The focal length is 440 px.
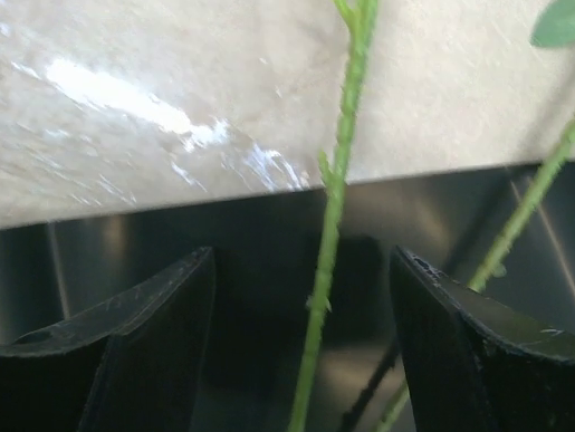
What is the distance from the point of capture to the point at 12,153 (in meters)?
0.152

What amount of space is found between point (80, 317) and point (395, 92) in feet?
0.410

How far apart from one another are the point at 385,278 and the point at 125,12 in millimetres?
131

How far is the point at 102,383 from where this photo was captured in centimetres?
7.0

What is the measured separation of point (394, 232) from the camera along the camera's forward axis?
15.9 cm

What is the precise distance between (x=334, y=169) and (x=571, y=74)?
0.105 meters

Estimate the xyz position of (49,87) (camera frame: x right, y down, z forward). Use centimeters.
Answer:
(-8.1, -4.4, 15.1)

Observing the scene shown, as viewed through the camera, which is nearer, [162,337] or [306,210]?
[162,337]

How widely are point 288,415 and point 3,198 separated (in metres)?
0.125

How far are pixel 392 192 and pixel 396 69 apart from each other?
0.045 m

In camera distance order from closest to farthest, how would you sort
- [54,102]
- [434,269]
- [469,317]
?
1. [469,317]
2. [434,269]
3. [54,102]

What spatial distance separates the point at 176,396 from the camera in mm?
109

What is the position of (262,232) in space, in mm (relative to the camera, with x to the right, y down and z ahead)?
(-9, 6, 156)

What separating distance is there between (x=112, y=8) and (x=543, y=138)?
164mm

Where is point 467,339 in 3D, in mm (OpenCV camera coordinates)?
(33, 23, 80)

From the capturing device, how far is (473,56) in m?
0.159

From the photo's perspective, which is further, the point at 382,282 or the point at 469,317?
the point at 382,282

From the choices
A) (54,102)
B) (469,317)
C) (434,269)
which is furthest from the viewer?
(54,102)

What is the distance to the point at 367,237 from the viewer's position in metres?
0.159

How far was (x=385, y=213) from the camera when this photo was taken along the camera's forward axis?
0.159 meters

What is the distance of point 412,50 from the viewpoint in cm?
15.8

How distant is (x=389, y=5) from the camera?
15.6 cm

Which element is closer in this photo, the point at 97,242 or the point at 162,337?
the point at 162,337
